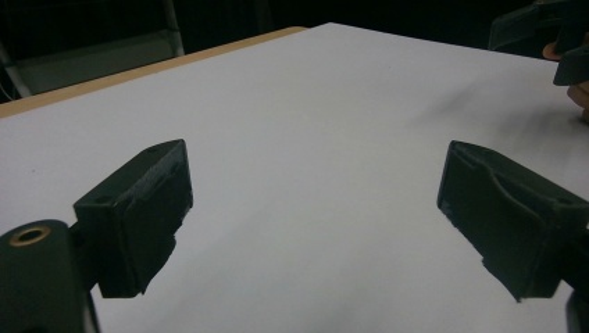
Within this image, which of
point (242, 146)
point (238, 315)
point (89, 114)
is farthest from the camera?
point (89, 114)

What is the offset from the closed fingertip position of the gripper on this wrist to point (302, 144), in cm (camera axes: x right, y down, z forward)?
(0.2, -1.5, 16.4)

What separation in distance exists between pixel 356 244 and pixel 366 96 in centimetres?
22.0

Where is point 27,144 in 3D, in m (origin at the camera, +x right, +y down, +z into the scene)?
(-0.240, -0.020, 0.268)

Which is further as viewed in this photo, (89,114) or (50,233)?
(89,114)

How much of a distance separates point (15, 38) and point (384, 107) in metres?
2.045

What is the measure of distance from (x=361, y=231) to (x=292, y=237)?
4.4cm

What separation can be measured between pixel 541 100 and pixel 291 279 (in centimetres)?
36.3

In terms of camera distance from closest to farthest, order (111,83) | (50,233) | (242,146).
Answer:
(50,233) < (242,146) < (111,83)

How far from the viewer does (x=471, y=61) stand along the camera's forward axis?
445 mm

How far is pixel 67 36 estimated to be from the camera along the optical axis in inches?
66.91

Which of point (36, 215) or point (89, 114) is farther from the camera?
point (89, 114)

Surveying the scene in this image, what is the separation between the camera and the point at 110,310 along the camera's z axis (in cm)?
14.8

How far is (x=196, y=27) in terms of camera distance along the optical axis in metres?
2.153

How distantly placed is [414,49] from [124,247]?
53.4cm

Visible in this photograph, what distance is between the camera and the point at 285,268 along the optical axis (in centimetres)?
16.9

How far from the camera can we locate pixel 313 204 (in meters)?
0.211

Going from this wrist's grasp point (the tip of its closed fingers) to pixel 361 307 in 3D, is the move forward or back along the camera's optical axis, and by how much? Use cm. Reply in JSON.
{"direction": "forward", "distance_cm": 4.4}

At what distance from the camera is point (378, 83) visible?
383 millimetres

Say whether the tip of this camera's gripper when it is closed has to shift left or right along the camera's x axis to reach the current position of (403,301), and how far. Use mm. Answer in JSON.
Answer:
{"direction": "right", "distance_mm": 51}

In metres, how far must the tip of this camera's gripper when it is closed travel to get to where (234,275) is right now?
0.094

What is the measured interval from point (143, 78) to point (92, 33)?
1.842 m

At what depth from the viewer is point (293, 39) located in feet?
1.805

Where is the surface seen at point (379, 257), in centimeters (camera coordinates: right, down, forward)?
(5.0, 5.3, 17.5)

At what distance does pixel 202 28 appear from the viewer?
2188mm

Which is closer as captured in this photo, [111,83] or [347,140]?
[347,140]

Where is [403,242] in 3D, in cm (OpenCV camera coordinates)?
(6.7, 4.6, 18.4)
